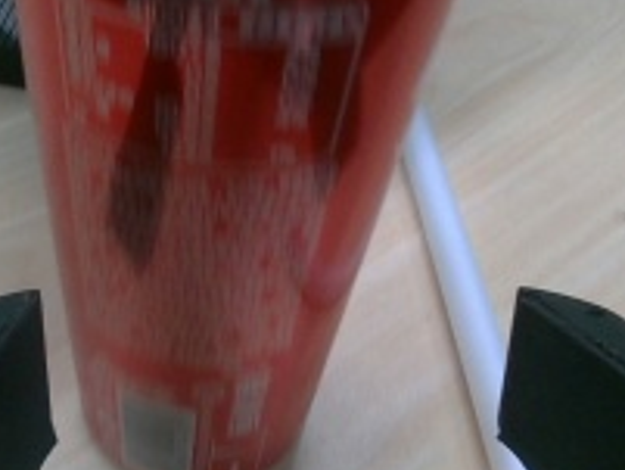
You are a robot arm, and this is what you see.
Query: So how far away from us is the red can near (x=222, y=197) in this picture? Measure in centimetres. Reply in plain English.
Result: The scene depth at the red can near (x=222, y=197) is 9.2 centimeters.
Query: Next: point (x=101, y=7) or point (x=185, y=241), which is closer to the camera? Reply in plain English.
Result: Between point (x=101, y=7) and point (x=185, y=241), the one more in the foreground is point (x=101, y=7).
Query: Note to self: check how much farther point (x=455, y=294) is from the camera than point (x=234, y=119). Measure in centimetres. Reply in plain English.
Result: Depth-wise, point (x=455, y=294) exceeds point (x=234, y=119) by 12.5 centimeters.
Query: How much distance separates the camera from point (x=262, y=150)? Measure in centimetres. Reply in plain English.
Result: The distance from the camera to point (x=262, y=150) comes out to 8.8 centimeters.
